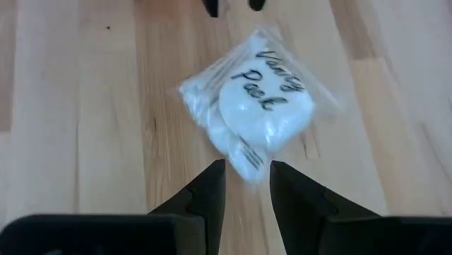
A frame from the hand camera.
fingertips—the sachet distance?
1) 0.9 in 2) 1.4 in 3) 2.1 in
3) 2.1 in
